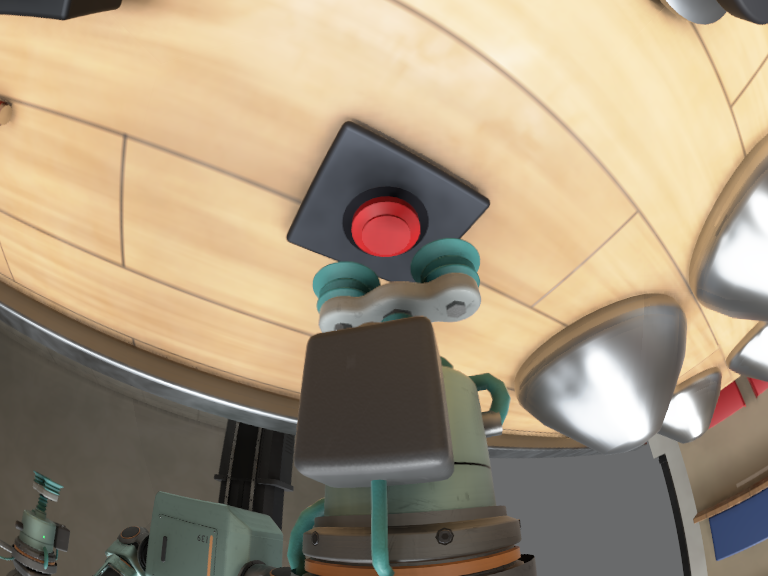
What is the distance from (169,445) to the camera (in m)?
2.610

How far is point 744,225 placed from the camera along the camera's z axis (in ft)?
0.531

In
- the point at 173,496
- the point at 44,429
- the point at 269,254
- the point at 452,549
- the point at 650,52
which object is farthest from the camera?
the point at 44,429

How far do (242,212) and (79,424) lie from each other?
3802 mm

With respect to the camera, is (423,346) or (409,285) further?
(409,285)

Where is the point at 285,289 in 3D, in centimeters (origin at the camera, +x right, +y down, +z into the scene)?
(-7.9, 0.1, 25.7)

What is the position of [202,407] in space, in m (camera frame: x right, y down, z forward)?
(-0.231, 0.152, 0.359)

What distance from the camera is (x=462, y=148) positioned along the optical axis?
17.6 cm

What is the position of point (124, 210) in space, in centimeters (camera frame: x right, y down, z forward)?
(-19.4, -5.8, 19.0)

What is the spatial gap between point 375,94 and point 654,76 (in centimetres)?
17.8

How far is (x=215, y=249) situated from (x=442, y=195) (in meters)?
0.166

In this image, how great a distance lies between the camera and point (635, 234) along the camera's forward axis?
0.220 metres

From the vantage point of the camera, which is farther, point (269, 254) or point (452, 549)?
point (269, 254)

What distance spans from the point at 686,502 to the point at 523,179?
8.909 ft

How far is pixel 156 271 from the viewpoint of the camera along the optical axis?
236mm

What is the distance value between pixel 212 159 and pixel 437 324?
225 mm

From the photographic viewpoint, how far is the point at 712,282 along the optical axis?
0.217 m

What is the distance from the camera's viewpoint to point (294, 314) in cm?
28.0

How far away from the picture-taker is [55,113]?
0.123m

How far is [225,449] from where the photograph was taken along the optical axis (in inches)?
33.11

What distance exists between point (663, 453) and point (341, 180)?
2778mm

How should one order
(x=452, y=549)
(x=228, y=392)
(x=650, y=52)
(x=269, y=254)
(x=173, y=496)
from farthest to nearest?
(x=173, y=496) → (x=228, y=392) → (x=269, y=254) → (x=650, y=52) → (x=452, y=549)

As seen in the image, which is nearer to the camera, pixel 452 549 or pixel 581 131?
pixel 452 549
